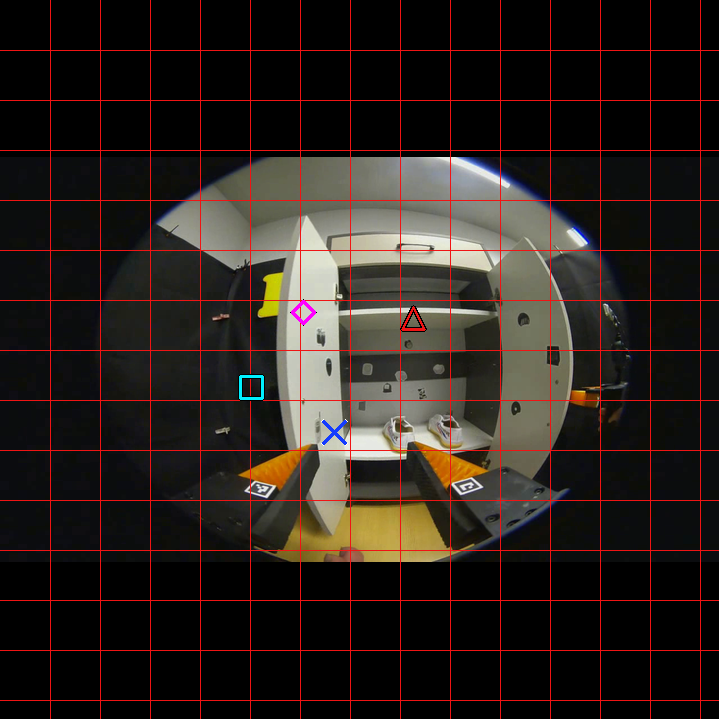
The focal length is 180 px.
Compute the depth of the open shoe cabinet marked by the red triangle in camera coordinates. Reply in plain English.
The camera is 513 millimeters from the open shoe cabinet marked by the red triangle.
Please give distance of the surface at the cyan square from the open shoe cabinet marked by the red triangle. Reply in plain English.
They're about 866 millimeters apart.
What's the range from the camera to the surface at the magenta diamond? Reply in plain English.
Maybe 237 millimeters.
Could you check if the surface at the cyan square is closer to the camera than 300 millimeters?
no
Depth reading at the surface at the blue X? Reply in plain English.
I'd estimate 365 millimeters.
